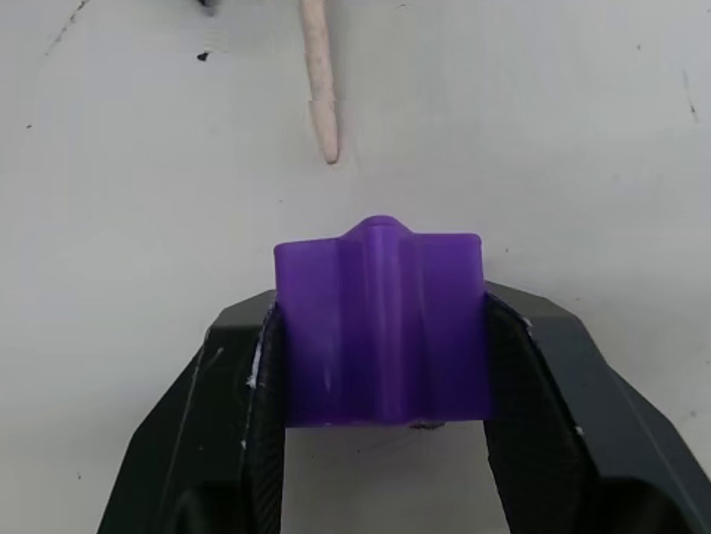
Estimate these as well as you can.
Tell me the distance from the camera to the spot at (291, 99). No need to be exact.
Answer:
roughly 5 in
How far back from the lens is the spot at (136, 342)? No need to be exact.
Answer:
roughly 4 in
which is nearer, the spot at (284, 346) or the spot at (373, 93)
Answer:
the spot at (284, 346)
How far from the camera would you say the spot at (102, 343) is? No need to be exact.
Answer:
roughly 4 in
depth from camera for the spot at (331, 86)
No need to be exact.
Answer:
roughly 5 in
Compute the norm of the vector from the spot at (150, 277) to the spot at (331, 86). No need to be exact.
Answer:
roughly 2 in
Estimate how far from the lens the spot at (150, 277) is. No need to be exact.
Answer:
roughly 4 in
